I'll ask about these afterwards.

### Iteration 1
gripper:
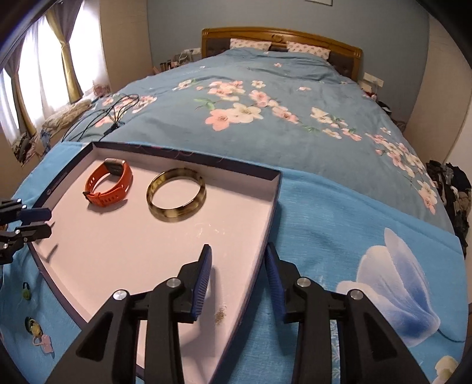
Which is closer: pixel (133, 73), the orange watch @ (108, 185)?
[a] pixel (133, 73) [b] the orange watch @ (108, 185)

b

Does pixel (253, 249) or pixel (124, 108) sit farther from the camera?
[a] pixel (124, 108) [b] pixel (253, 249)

a

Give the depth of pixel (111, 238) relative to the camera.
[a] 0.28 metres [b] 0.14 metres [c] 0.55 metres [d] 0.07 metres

b

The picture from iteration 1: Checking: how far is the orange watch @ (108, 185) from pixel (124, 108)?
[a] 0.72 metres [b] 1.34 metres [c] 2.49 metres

a


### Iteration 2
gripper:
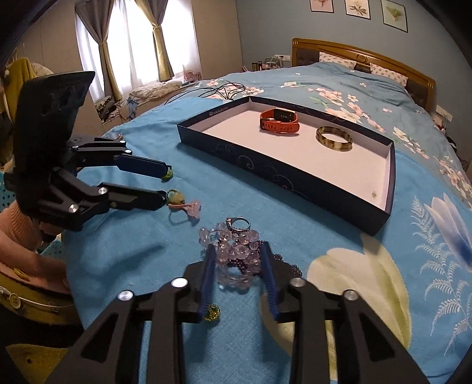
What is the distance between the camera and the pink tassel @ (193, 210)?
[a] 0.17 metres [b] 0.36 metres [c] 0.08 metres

a

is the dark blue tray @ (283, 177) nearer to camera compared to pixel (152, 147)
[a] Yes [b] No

a


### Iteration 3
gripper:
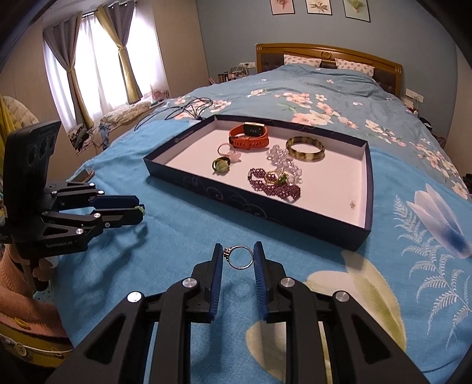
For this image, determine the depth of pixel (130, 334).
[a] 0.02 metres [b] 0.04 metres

b

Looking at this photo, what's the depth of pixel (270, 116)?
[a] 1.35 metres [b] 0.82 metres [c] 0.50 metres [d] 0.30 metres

c

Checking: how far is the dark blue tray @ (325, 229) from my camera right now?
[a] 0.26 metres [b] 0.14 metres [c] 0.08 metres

b

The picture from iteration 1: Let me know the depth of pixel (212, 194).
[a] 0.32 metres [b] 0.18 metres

b

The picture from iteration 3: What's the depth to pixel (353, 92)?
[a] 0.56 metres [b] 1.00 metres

b

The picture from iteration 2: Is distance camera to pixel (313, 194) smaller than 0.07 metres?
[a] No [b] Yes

a

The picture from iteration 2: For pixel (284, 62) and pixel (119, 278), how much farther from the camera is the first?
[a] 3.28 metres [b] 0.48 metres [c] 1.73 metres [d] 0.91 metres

c

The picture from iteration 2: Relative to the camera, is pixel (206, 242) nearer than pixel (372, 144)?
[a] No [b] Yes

b

